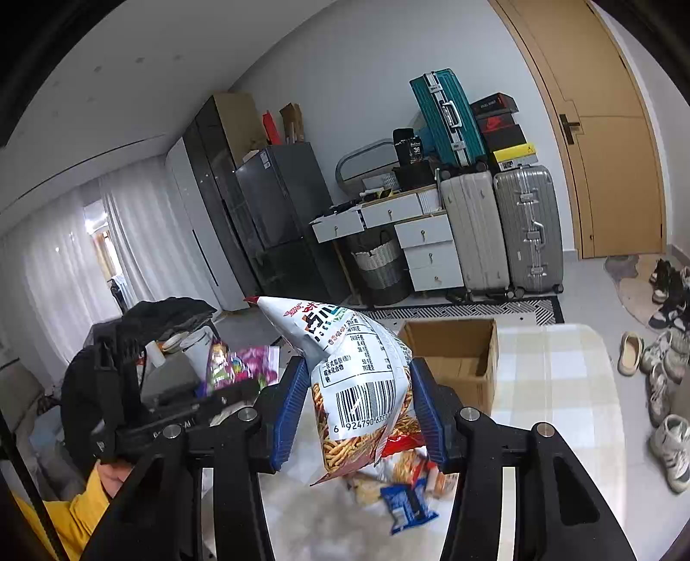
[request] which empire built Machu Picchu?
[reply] The Inca Empire built Machu Picchu in the 15th century.
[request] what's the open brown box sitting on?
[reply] a table with a checked cloth
[request] Taking depth into account, what's the distance between the spot at pixel x=384, y=302 and the open cardboard box seen at x=453, y=358 in millimeters? Number only.
[reply] 1638
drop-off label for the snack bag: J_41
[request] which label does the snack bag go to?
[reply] J_41
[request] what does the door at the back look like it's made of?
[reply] wood
[request] depth from camera for the open cardboard box seen at x=453, y=358
I need it in millimeters. Number only.
[reply] 592
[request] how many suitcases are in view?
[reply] three
[request] Depth reading at the spot at pixel x=495, y=157 in millimeters? Number only.
[reply] 1321
